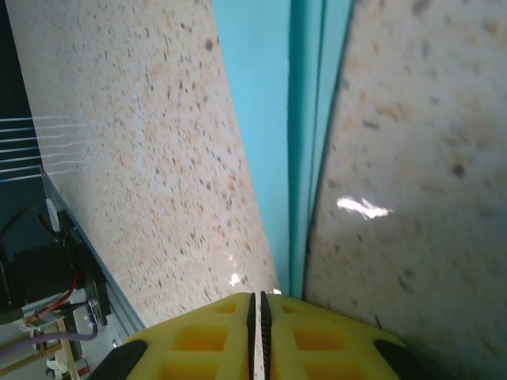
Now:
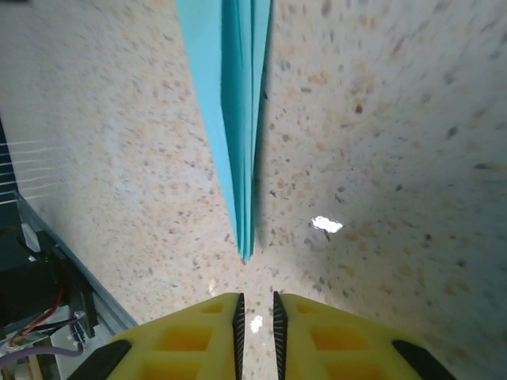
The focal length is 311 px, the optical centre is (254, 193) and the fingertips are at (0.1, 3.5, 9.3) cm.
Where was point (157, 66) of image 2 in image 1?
[171, 61]
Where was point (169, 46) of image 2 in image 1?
[187, 37]
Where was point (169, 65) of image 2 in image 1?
[185, 61]
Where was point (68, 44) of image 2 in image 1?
[82, 24]
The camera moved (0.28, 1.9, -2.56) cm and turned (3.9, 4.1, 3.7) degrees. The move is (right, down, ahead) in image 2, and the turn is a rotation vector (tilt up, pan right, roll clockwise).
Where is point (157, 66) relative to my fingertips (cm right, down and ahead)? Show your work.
Match in image 1: (171, 61)
Lens distortion: small
With the camera's turn undone = (171, 61) rotated by (-3.9, -4.1, -3.7) degrees = (141, 89)
Parallax in y = 89 − 66 = 23 px
Pixels from centre = 89 − 193 = -104 px
Depth = (focal length × move down − pixels from centre × move ahead) / parallax = (311 × 1.9 − (-104) × (-2.56)) / 23 = (590.9 − 266.24) / 23 = 324.66 / 23 = 14.1 cm
Right of the camera = (x − centre x) × depth / focal length = (157 − 254) × 14.1 / 311 = -4.4 cm
Down from the camera = (y − centre y) × depth / focal length = (66 − 193) × 14.1 / 311 = -5.8 cm
Offset = (right, down, depth) − fingertips = (-4.4, -5.8, 14.1) − (0.1, 3.5, 9.3) = (-4.5, -9.3, 4.8) cm
Between the fingers? no
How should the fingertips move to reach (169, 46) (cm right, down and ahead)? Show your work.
Match in image 1: (187, 37)
Lens distortion: small
With the camera's turn undone = (187, 37) rotated by (-3.9, -4.1, -3.7) degrees = (157, 65)
Parallax in y = 65 − 46 = 19 px
Pixels from centre = 65 − 193 = -128 px
Depth = (focal length × move down − pixels from centre × move ahead) / parallax = (311 × 1.9 − (-128) × (-2.56)) / 19 = (590.9 − 327.68) / 19 = 263.22 / 19 = 13.9 cm
Right of the camera = (x − centre x) × depth / focal length = (169 − 254) × 13.9 / 311 = -3.8 cm
Down from the camera = (y − centre y) × depth / focal length = (46 − 193) × 13.9 / 311 = -6.6 cm
Offset = (right, down, depth) − fingertips = (-3.8, -6.6, 13.9) − (0.1, 3.5, 9.3) = (-3.9, -10.1, 4.6) cm
Between the fingers? no
